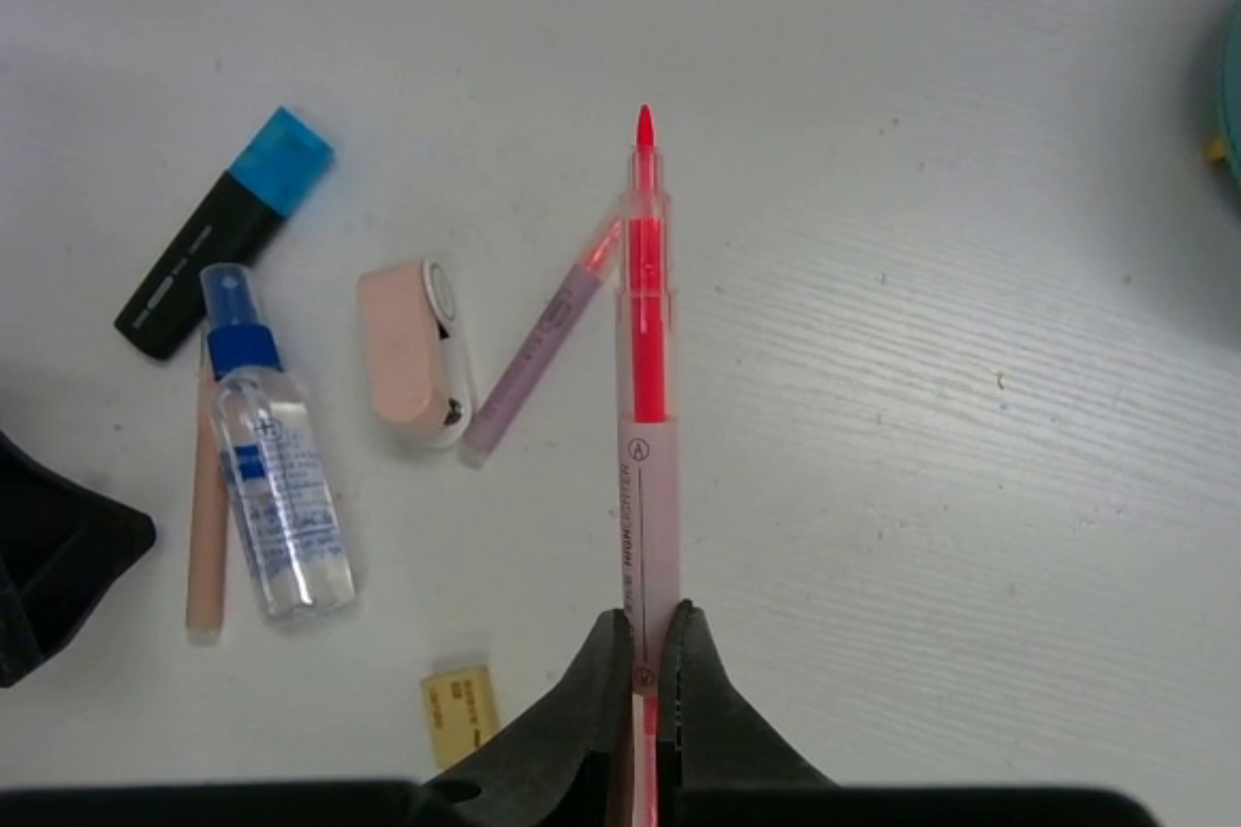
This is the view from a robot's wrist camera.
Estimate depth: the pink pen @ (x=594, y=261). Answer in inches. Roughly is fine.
Depth: 12 inches.

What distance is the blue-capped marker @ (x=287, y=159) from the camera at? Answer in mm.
Estimated at 307 millimeters.

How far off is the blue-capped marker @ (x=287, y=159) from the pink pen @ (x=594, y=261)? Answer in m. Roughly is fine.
About 0.12 meters apart.

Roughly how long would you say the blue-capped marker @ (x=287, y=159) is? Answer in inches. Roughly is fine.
My estimate is 4 inches.

